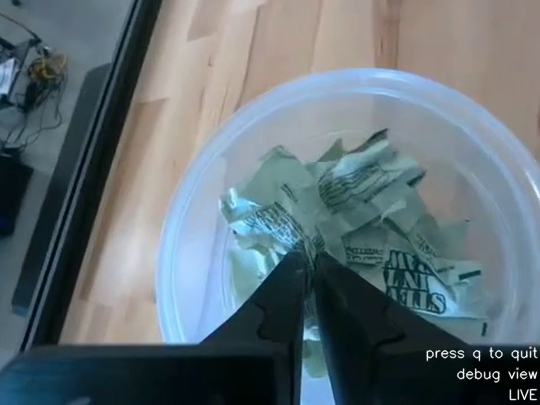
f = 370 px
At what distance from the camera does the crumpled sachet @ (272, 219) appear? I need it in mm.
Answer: 105
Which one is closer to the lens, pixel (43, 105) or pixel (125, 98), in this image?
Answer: pixel (125, 98)
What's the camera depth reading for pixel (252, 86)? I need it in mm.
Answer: 256
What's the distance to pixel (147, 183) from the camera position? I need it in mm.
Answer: 282
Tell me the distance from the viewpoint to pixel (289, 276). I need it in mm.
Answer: 88
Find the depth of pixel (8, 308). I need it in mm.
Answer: 1917
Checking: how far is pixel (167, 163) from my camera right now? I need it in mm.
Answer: 277
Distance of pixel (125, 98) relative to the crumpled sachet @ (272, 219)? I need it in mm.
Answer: 278
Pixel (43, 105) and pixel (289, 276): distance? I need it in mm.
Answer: 2887
